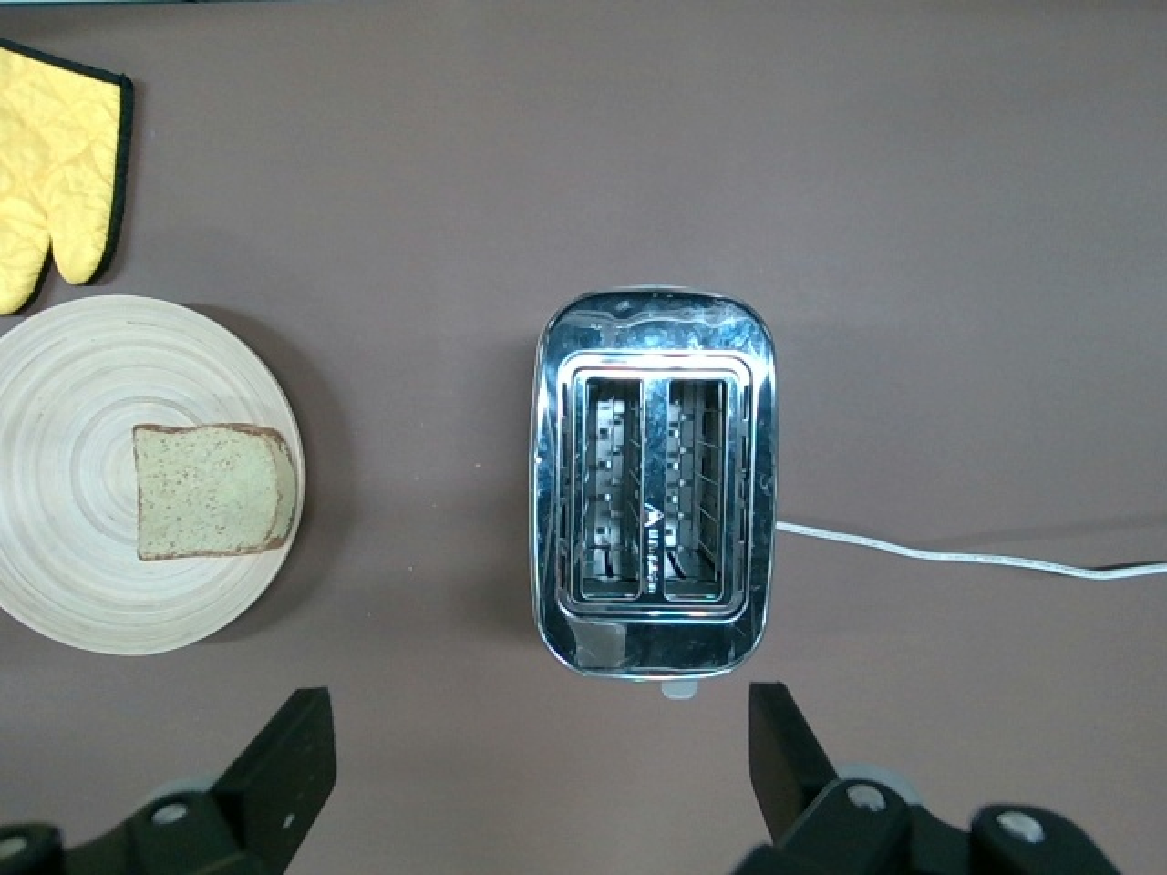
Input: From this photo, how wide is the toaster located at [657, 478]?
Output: ~15.3 cm
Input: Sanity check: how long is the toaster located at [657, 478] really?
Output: ~24.5 cm
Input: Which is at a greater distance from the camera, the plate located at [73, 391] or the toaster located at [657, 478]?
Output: The plate
